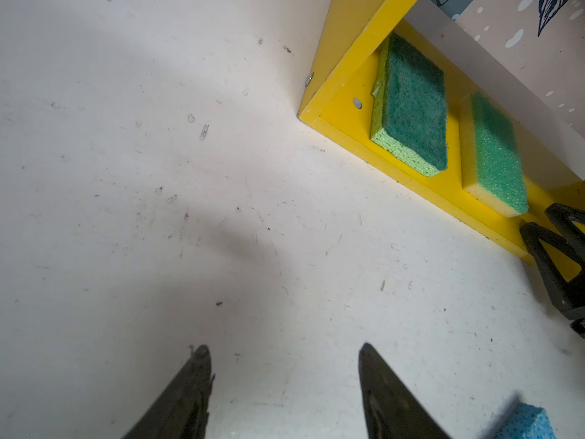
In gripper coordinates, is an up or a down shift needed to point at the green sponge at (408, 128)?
Move the gripper up.

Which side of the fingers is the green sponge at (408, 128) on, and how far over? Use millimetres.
99 millimetres right.

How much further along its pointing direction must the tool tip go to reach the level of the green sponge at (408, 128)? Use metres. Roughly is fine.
0.14 metres or so.

